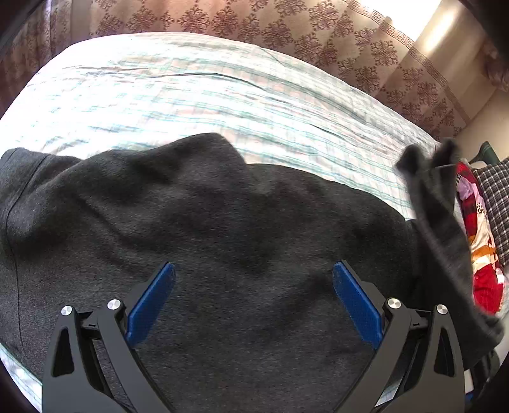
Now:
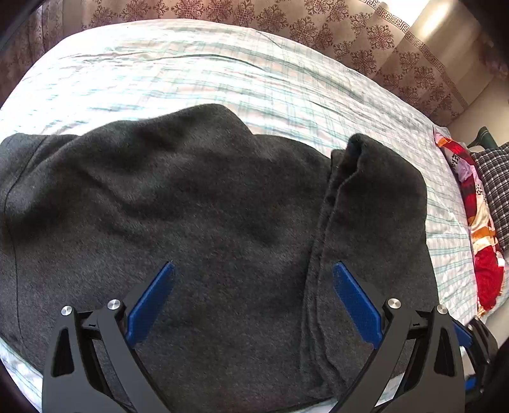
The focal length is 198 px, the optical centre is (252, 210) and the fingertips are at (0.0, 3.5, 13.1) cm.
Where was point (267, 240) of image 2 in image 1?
[259, 274]
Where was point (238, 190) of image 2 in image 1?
[232, 225]
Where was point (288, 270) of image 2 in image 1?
[278, 302]
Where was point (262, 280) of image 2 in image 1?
[253, 312]
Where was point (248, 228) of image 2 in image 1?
[241, 263]
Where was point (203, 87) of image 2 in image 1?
[203, 109]
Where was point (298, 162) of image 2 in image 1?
[297, 191]
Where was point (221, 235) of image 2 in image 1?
[214, 270]
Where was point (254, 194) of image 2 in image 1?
[247, 230]
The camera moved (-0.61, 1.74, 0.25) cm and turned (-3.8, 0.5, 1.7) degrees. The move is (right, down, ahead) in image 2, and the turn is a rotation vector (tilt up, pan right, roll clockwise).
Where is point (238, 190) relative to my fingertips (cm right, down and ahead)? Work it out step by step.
Match in image 1: (232, 225)
Lens distortion: small
Without the rotation = (232, 225) rotated by (3.8, -0.5, -1.7) degrees = (231, 212)
Disparity in y = 212 - 190 = 22 px
Pixels from centre = 212 - 210 = 2 px
Depth = (focal length × move down - pixels from centre × move ahead) / disparity = (198 × 1.74 - 2 × 0.25) / 22 = (344.52 - 0.5) / 22 = 344.02 / 22 = 15.6 cm
Right of the camera = (x - centre x) × depth / focal length = (238 - 252) × 15.6 / 198 = -1.1 cm
Down from the camera = (y - centre y) × depth / focal length = (190 - 210) × 15.6 / 198 = -1.6 cm
From the fingertips = (right, down, depth) - fingertips = (-1.1, -1.6, 15.6) - (0.0, 3.5, 13.1) = (-1.1, -5.1, 2.5) cm
Between the fingers? no
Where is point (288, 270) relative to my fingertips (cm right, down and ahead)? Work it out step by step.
Match in image 1: (278, 302)
Lens distortion: too large to triangulate
Depth ≈ 14.6 cm
Right of the camera ≈ 2.7 cm
Down from the camera ≈ 4.7 cm
From the fingertips = (right, down, depth) - fingertips = (2.7, 4.7, 14.6) - (0.0, 3.5, 13.1) = (2.7, 1.2, 1.5) cm
Between the fingers? maybe
